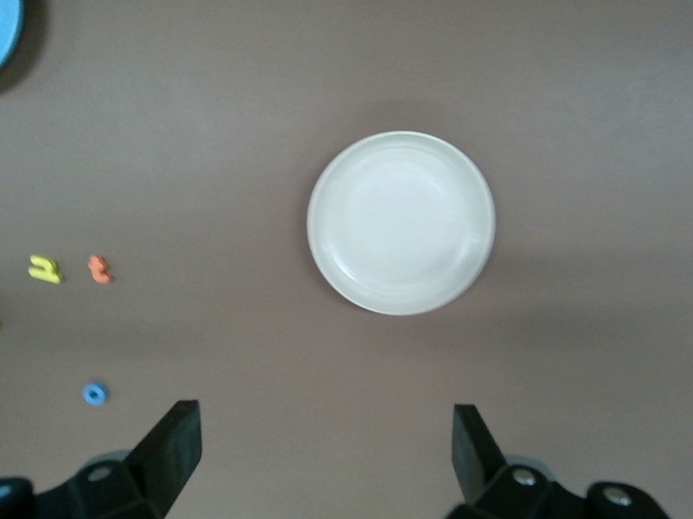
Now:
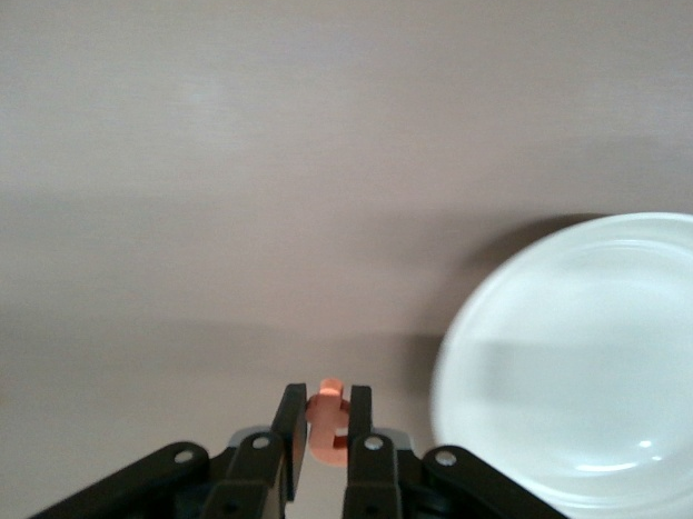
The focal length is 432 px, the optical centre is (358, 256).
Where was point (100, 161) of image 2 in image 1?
[127, 126]
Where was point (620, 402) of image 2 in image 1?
[406, 233]
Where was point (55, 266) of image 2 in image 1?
[102, 186]
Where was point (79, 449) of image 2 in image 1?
[117, 296]
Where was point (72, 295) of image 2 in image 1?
[112, 201]
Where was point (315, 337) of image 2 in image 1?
[248, 213]
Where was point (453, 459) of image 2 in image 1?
on the gripper
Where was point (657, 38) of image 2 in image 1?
[396, 52]
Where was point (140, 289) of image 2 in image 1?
[151, 195]
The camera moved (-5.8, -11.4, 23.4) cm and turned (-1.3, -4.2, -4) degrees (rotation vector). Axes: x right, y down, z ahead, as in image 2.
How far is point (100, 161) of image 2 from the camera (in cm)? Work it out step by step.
Same point in image 1: (127, 126)
Lens distortion: small
Corrected for the turn = (127, 126) rotated by (1.3, 4.2, 4) degrees = (174, 106)
Parallax in x = 174 - 100 = 74 px
Pixels from centre = 174 - 358 = -184 px
Depth = (focal length * move right - pixels from centre * move ahead) / parallax = (432 * (-5.8) - (-184) * 23.4) / 74 = (-2505.6 - (-4305.6)) / 74 = 1800 / 74 = 24.3 cm
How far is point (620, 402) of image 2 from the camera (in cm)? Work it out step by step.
Same point in image 1: (406, 233)
Lens distortion: small
Corrected for the turn = (406, 233) rotated by (1.3, 4.2, 4) degrees = (440, 227)
Parallax in x = 440 - 620 = -180 px
Pixels from centre = 440 - 358 = 82 px
Depth = (focal length * move right - pixels from centre * move ahead) / parallax = (432 * (-5.8) - 82 * 23.4) / (-180) = (-2505.6 - 1918.8) / (-180) = -4424.4 / (-180) = 24.6 cm
